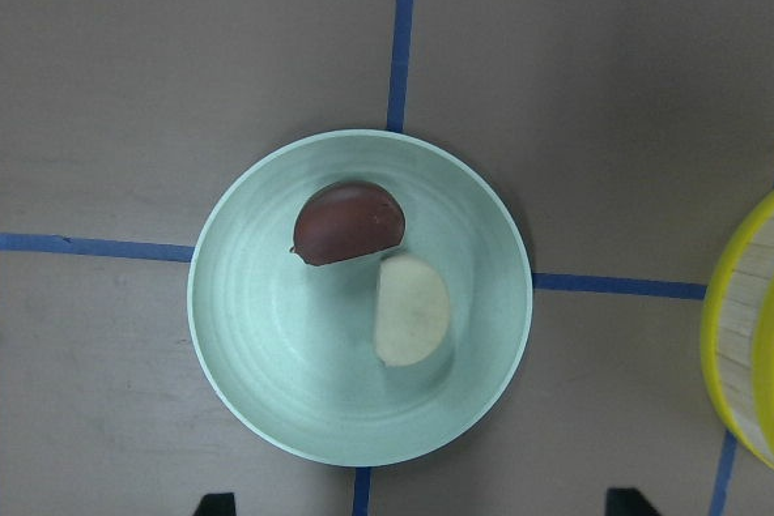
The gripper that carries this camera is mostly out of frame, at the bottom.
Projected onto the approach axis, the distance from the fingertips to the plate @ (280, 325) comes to 21.6 cm.
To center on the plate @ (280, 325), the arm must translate left.
